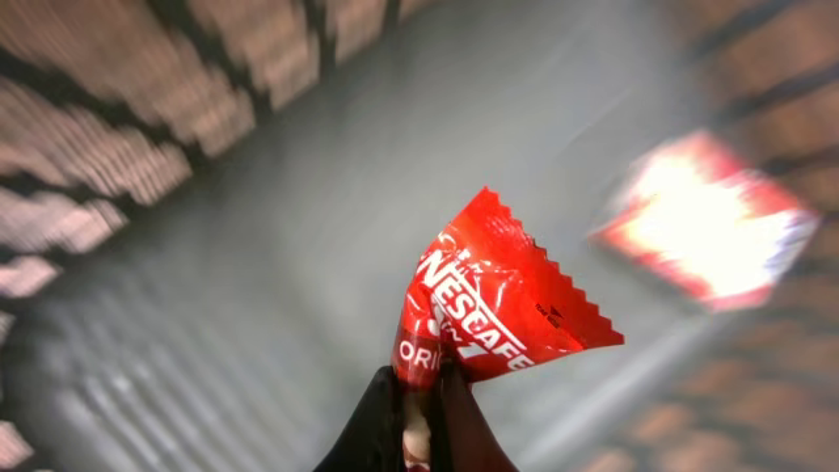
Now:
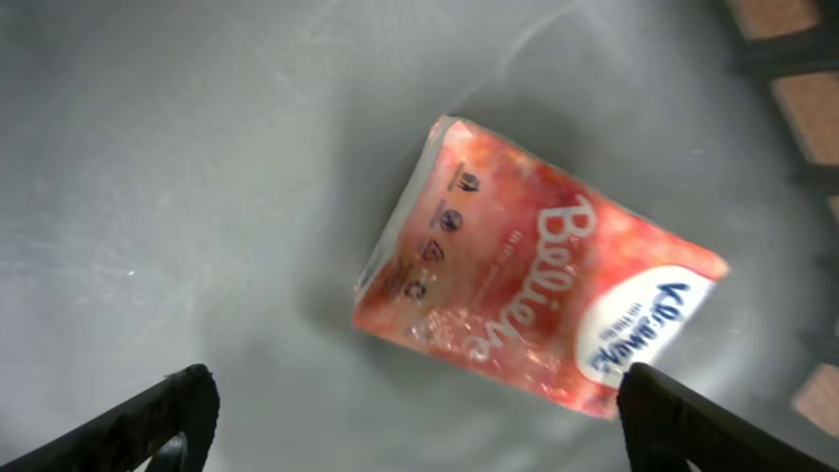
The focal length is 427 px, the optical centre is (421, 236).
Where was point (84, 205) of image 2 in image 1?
[385, 151]
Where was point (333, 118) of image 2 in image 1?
[512, 121]
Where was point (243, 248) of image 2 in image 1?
[457, 182]
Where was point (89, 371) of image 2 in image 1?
[359, 247]
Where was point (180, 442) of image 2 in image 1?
on the gripper
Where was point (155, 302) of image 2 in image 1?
[405, 208]
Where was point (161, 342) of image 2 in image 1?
[402, 234]
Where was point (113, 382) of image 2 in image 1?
[369, 256]
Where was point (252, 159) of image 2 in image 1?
[471, 136]
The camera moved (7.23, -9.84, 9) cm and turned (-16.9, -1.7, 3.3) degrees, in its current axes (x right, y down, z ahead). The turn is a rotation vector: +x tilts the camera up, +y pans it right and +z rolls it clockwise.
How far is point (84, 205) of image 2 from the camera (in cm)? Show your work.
Same point in image 1: (385, 151)
Lens distortion: small
With the camera's turn undone = (385, 151) rotated by (16.9, 1.7, -3.3) degrees = (385, 10)
Disparity in x = 385 - 84 = 301 px
Pixels from centre = 385 - 421 = -36 px
Depth = (focal length * move right - pixels from centre * move ahead) / disparity = (427 * 7.23 - (-36) * 9) / 301 = (3087.21 - (-324)) / 301 = 3411.21 / 301 = 11.3 cm
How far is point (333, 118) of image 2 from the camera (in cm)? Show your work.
Same point in image 1: (512, 121)
Lens distortion: small
With the camera's turn undone = (512, 121) rotated by (16.9, 1.7, -3.3) degrees = (527, -39)
Disparity in x = 527 - 333 = 194 px
Pixels from centre = 527 - 421 = 106 px
Depth = (focal length * move right - pixels from centre * move ahead) / disparity = (427 * 7.23 - 106 * 9) / 194 = (3087.21 - 954) / 194 = 2133.21 / 194 = 11.0 cm
